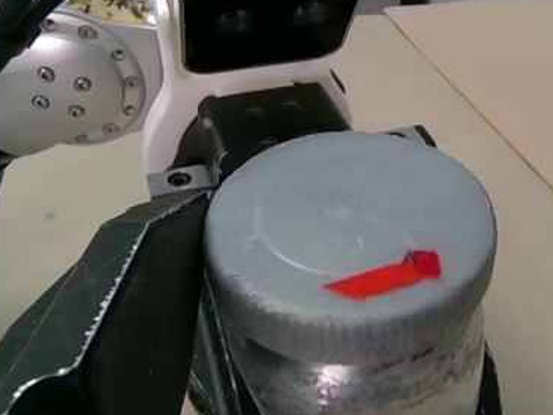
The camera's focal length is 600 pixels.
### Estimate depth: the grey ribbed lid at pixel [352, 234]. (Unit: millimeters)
90

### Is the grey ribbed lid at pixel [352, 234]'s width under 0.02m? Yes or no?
no

